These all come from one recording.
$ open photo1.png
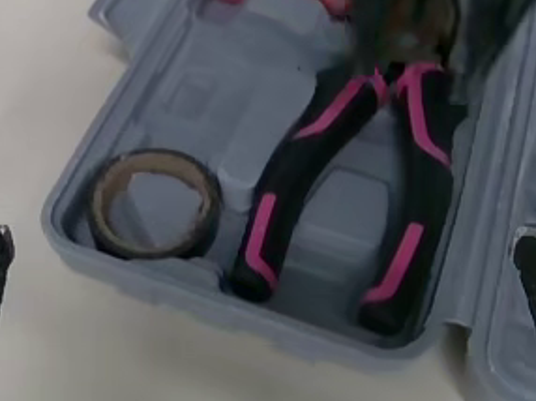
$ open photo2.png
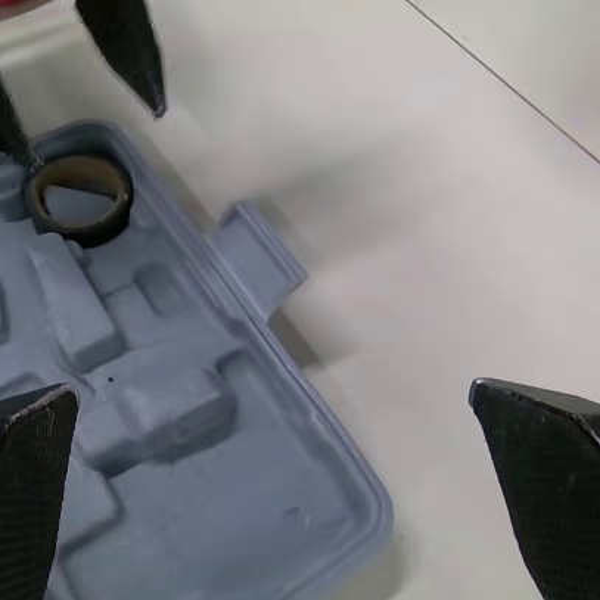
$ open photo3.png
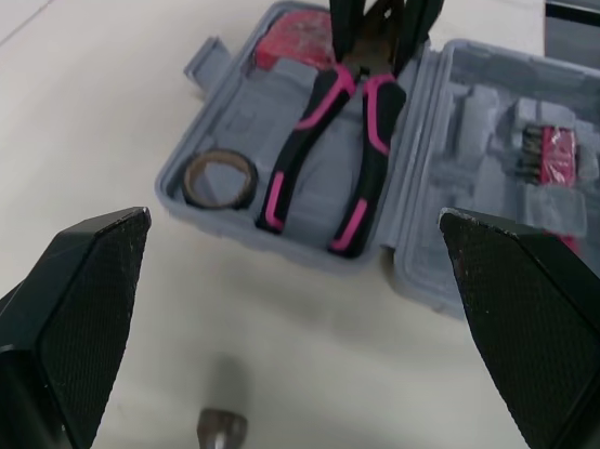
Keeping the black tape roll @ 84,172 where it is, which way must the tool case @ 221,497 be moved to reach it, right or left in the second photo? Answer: left
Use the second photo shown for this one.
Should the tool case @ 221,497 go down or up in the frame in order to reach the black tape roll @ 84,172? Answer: up
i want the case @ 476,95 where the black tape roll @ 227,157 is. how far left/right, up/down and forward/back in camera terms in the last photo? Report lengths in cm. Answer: 15.7 left, then 4.2 down, then 2.8 back
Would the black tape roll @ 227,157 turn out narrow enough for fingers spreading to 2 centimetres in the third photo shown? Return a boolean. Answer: False
